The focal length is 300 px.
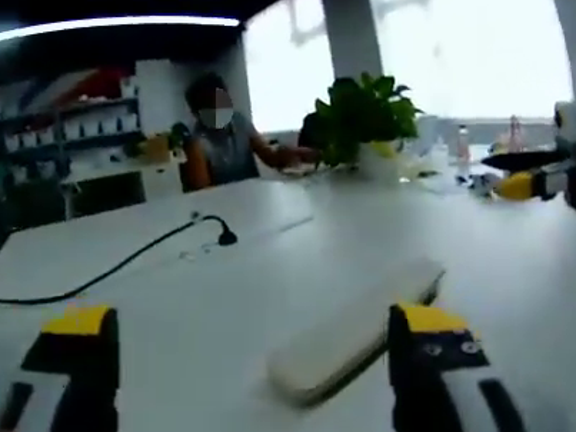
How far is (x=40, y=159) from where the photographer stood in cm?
336.0

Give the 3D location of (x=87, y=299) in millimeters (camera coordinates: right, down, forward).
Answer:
(-290, 136, 360)

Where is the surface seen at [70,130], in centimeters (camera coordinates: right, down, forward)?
(-337.6, -123.8, 362.3)

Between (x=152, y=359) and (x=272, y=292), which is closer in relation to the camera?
(x=152, y=359)

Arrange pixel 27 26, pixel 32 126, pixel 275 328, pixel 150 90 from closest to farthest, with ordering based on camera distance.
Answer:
pixel 275 328 → pixel 27 26 → pixel 32 126 → pixel 150 90

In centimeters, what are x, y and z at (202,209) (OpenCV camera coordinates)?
(-24.8, -1.6, 84.5)

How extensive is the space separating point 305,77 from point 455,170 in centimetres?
278.3

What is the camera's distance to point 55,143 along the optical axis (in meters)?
3.483

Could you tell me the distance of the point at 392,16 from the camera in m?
2.195

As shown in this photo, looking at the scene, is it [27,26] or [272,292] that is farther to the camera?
[27,26]

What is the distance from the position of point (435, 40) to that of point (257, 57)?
2.616 m

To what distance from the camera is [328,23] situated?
271.2 centimetres

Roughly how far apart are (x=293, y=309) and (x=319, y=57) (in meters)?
3.327

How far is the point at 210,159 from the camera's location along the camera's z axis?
57.51 inches

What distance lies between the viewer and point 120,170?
2.526 m

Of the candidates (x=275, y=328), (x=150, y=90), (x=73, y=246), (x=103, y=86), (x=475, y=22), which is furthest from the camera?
(x=150, y=90)

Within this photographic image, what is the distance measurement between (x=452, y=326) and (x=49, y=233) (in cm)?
96.1

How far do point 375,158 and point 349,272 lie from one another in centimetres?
61.6

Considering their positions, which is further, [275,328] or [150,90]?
[150,90]

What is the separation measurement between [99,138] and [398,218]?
4.810 m

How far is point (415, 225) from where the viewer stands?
555 millimetres

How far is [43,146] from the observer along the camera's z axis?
3367 millimetres

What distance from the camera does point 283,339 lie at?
290mm
